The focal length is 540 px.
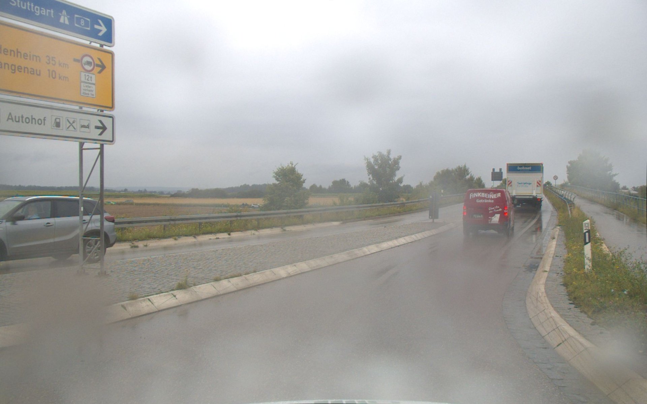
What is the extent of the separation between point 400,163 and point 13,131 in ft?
145

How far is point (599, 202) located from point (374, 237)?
41.6 metres

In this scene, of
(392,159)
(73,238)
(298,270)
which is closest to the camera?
(298,270)

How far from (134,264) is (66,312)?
195 inches

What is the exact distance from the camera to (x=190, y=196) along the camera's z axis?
976 cm

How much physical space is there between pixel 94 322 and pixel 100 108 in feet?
12.9

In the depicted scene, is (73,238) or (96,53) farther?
(73,238)

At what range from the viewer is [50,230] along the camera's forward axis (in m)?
12.5

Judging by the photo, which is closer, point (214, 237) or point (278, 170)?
point (214, 237)

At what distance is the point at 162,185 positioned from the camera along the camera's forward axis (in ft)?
31.4

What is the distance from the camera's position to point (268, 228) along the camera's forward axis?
26344 millimetres

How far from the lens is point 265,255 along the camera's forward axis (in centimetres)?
1332

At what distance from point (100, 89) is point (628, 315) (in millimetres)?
8376

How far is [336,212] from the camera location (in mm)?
33031

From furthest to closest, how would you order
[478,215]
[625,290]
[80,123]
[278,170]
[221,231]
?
1. [278,170]
2. [221,231]
3. [478,215]
4. [80,123]
5. [625,290]

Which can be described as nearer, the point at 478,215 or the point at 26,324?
the point at 26,324

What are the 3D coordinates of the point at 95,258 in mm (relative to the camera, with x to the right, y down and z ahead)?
(-5845, 1432, 13623)

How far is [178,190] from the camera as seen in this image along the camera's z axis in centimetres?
955

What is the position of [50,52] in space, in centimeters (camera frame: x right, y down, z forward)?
(-426, -213, 831)

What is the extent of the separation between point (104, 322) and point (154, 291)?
1.58 metres

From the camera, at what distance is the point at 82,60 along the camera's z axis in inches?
349

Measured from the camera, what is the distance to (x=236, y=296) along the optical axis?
9.30 metres

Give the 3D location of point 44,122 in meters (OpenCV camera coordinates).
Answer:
(-4.35, -1.11, 8.32)
